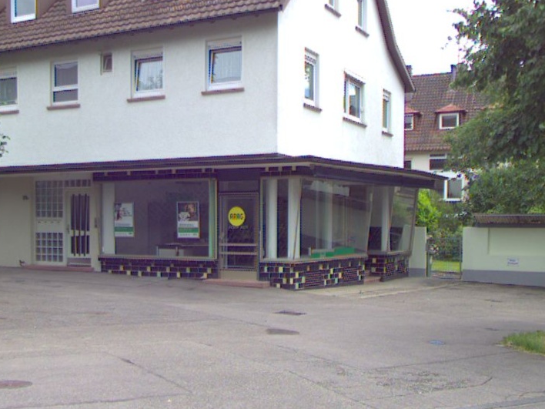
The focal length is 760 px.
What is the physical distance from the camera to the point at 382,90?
27.1m

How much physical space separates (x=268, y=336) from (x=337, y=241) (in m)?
12.5

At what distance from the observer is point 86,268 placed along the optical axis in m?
19.2

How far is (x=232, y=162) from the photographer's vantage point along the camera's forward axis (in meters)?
18.3

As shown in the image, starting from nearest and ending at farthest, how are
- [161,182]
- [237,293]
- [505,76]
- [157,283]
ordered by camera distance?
1. [505,76]
2. [237,293]
3. [157,283]
4. [161,182]

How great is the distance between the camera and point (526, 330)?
36.8ft

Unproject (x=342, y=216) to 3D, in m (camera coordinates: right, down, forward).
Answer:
(1.98, 0.36, 22.75)

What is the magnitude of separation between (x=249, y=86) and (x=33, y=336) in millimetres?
10271

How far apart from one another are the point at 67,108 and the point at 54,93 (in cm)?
102

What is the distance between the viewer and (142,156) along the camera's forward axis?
1809 cm

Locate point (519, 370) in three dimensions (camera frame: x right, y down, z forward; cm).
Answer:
(283, 186, 918)

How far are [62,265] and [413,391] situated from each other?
13911 millimetres

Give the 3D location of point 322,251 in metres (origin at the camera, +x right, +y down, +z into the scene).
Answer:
(1.18, 1.14, 19.13)

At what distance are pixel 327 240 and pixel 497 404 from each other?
14.0m

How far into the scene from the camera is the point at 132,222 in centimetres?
2161

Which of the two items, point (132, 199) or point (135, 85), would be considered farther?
point (132, 199)

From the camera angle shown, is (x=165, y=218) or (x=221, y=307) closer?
(x=221, y=307)

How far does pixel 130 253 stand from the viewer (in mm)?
19262

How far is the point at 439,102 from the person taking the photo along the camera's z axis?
50.4 meters

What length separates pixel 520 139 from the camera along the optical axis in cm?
1221

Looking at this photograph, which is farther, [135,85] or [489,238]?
[489,238]

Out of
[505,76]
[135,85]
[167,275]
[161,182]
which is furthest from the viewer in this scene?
[161,182]

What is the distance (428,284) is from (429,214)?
1877cm
